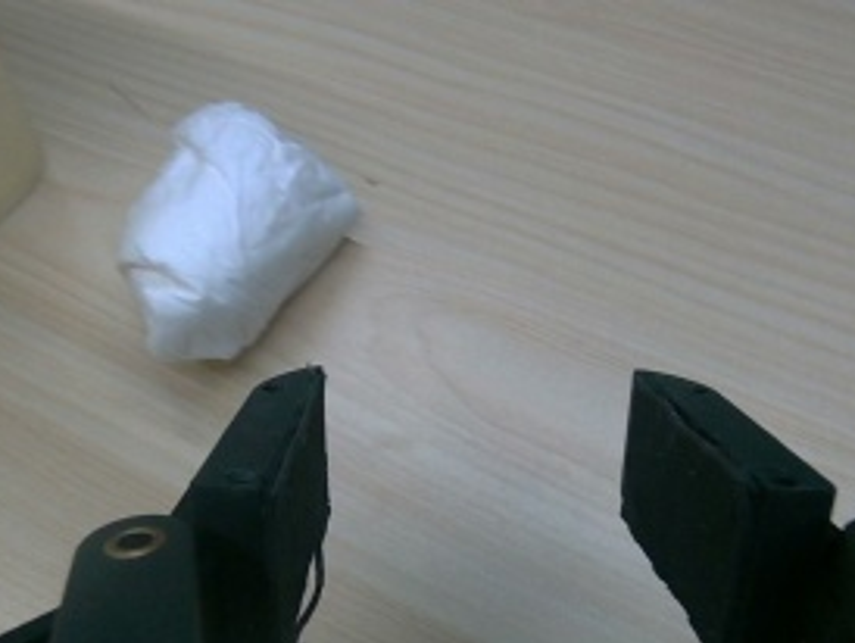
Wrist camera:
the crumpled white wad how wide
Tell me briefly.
Somewhere near 4 centimeters.
